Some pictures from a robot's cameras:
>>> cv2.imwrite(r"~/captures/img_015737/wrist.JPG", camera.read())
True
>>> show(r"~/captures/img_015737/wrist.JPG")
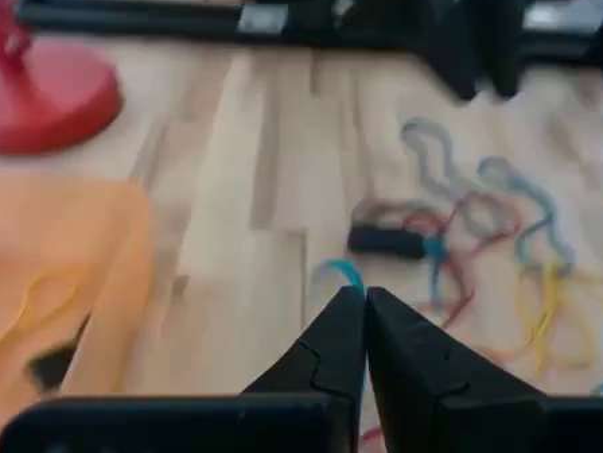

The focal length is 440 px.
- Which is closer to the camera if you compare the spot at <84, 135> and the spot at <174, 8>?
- That's the spot at <84, 135>.
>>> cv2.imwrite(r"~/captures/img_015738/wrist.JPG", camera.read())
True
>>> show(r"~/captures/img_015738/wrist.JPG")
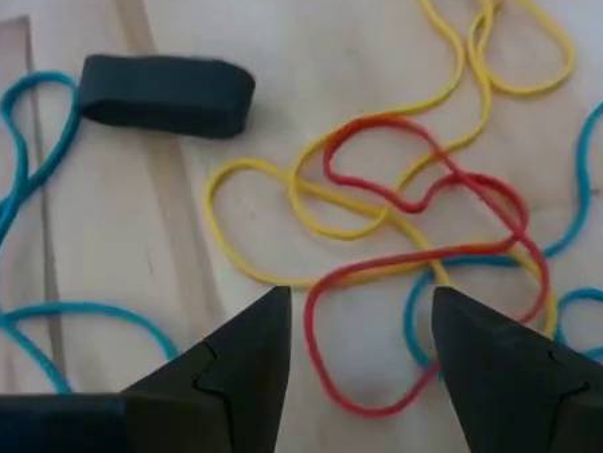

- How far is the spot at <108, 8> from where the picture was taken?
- Depth: 17.5 cm.
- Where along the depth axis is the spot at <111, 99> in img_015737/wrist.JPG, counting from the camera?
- 39.7 cm or so.
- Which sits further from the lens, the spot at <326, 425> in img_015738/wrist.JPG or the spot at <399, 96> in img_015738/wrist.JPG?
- My answer is the spot at <399, 96> in img_015738/wrist.JPG.
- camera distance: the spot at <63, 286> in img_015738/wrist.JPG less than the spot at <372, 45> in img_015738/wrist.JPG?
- Yes
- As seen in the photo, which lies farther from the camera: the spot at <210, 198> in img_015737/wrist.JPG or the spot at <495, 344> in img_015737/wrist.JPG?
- I'd go with the spot at <210, 198> in img_015737/wrist.JPG.
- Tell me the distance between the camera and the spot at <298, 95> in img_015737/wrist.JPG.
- 44.9 cm.
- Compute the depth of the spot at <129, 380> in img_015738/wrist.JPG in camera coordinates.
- 11.6 cm or so.
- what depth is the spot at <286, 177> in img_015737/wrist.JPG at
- About 36.7 cm from the camera.
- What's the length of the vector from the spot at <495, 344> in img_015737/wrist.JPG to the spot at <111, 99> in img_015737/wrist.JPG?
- 37.1 cm
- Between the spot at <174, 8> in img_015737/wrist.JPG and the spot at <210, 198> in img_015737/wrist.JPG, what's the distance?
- Approximately 31.3 cm.
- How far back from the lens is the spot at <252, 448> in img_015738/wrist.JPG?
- Looks like 7.0 cm.
